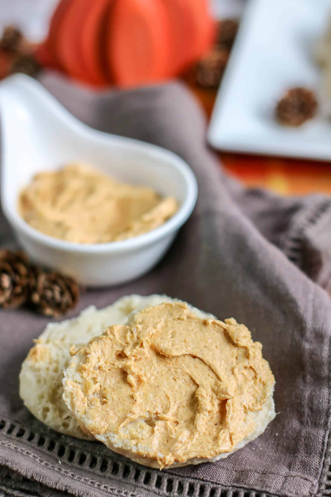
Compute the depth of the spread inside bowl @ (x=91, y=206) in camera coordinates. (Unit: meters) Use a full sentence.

Along the camera's viewing axis, the spread inside bowl @ (x=91, y=206) is 0.386 m out.

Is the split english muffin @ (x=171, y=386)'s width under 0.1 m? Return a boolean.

true

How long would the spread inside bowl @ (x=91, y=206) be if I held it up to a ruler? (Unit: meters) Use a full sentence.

Lengthwise, the spread inside bowl @ (x=91, y=206) comes in at around 0.079 m.

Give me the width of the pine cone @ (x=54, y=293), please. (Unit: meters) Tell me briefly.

The pine cone @ (x=54, y=293) measures 0.022 m across.

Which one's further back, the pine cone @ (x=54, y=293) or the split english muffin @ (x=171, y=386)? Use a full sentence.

Of the two, the pine cone @ (x=54, y=293) and the split english muffin @ (x=171, y=386), the farther is the pine cone.

